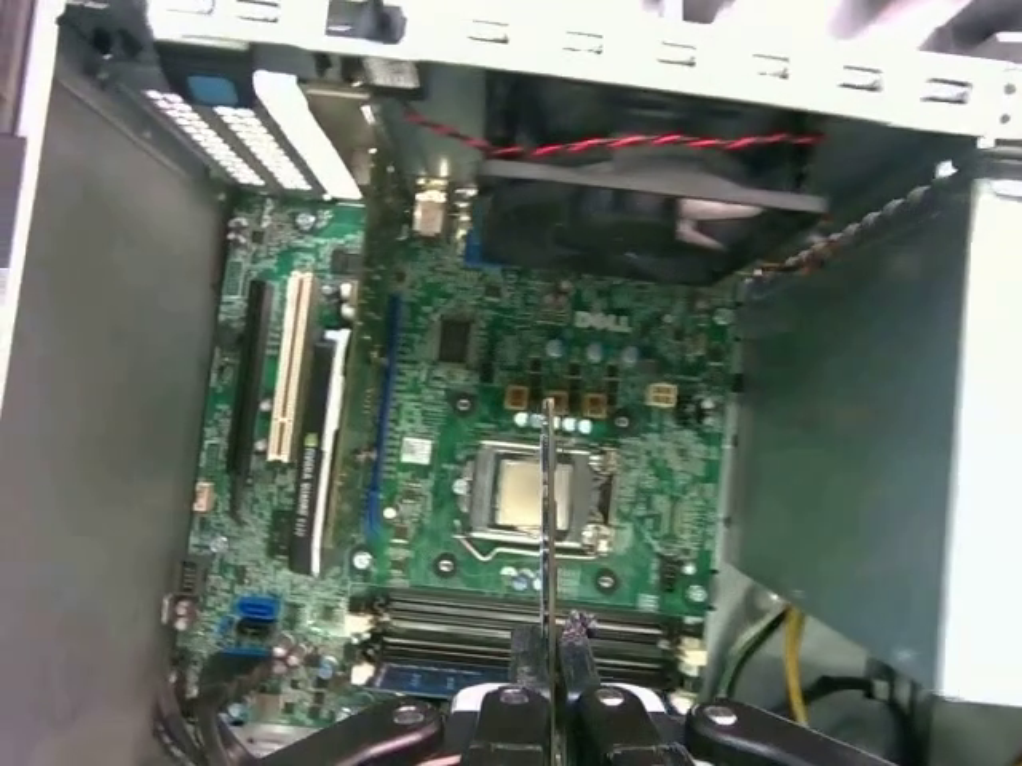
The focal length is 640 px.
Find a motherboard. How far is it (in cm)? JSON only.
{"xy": [363, 557], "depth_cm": 29.3}
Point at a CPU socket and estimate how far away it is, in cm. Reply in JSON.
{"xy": [505, 514], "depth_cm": 29.1}
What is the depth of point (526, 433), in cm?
29.6
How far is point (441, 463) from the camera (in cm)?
29.7
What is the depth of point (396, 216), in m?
0.272
